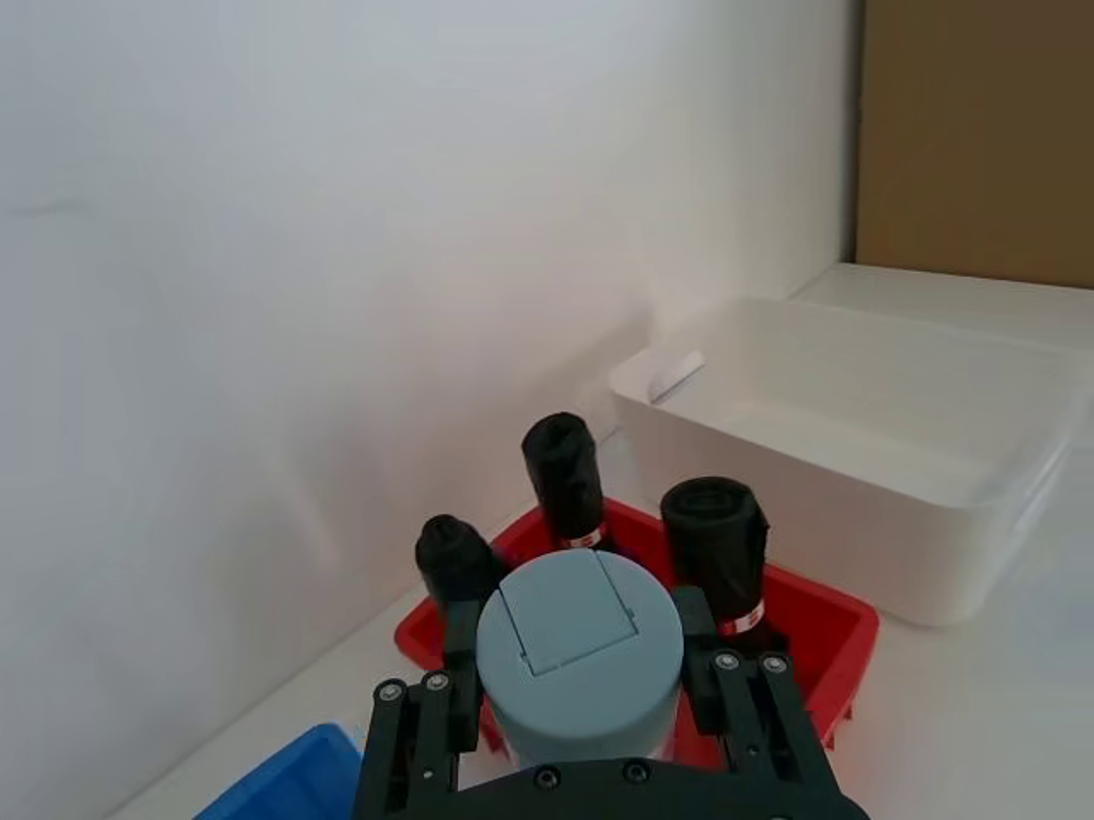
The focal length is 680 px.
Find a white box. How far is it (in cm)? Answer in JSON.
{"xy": [898, 445], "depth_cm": 57.4}
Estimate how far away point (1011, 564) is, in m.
0.46
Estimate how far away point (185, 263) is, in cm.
38.4
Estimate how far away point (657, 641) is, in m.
0.16
